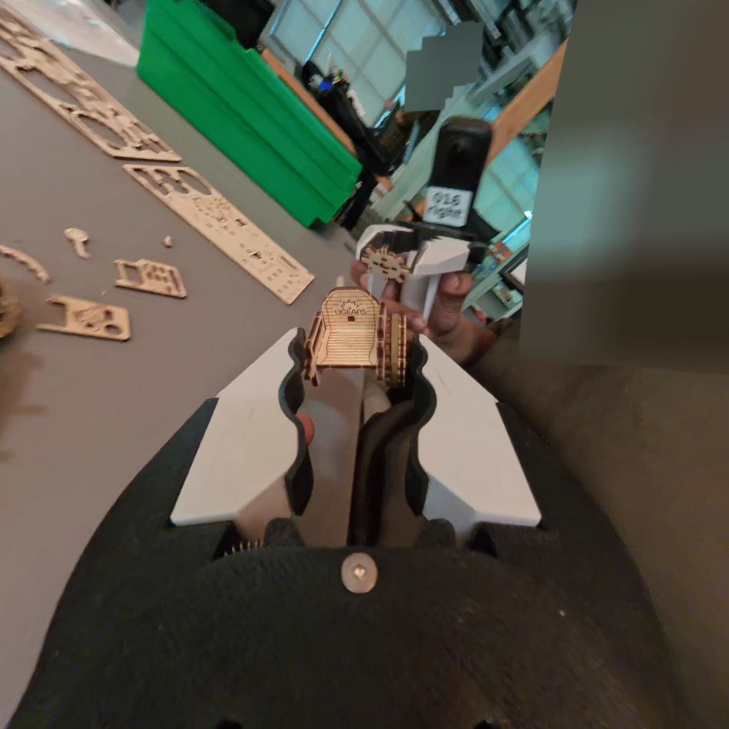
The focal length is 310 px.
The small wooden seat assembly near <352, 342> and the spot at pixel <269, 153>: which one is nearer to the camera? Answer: The small wooden seat assembly near <352, 342> is closer to the camera.
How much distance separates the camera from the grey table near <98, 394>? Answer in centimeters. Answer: The camera is 13.5 centimetres from the grey table near <98, 394>.
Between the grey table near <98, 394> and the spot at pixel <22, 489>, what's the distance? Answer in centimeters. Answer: roughly 4.3 centimetres
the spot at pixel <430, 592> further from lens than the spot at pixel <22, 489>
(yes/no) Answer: no
